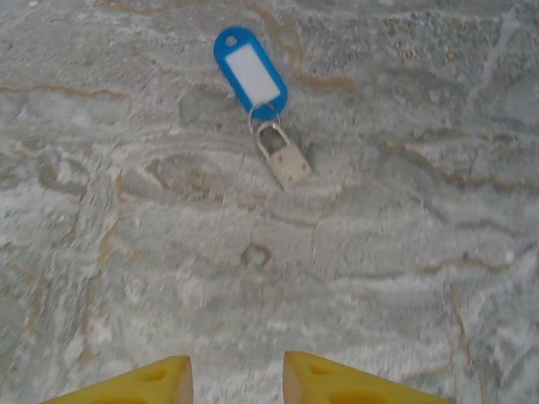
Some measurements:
Compared with the fingertips, the white label at pixel 252,72 sits off to the side by 0.3 inches to the right.
Compared with the fingertips, the small metal padlock at pixel 282,161 sits off to the side by 0.9 inches to the right.
Moving straight along its axis, the tool tip reaches the level of the small metal padlock at pixel 282,161 after 4.1 inches.
Relative to the camera, the white label at pixel 252,72 sits at a depth of 7.2 inches.
The up/down move of the end effector in its own frame that lines it up with the small metal padlock at pixel 282,161 is 1.0 inches up.
